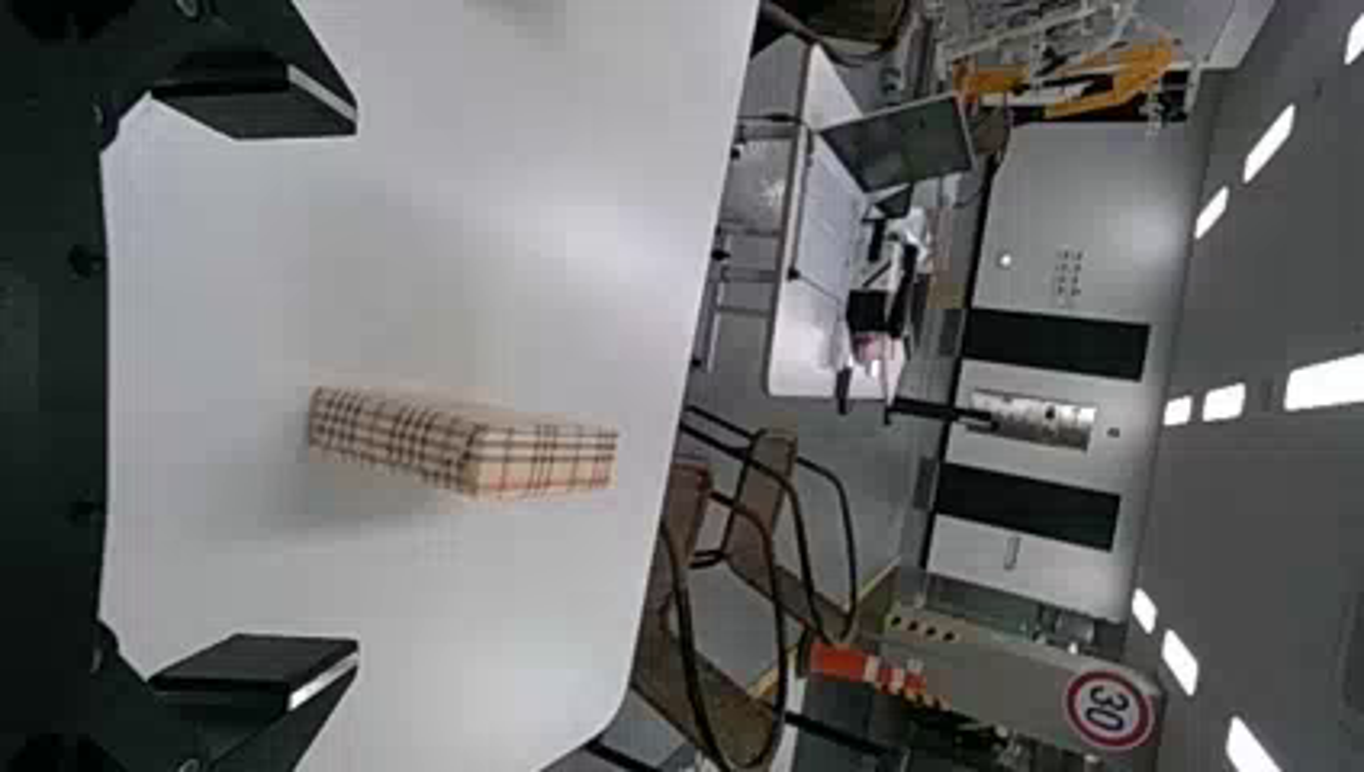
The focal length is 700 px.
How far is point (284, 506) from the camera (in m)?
0.31
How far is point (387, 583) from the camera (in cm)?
37.3
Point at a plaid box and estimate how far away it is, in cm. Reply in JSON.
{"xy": [468, 445], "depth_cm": 27.4}
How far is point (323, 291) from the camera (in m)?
0.31
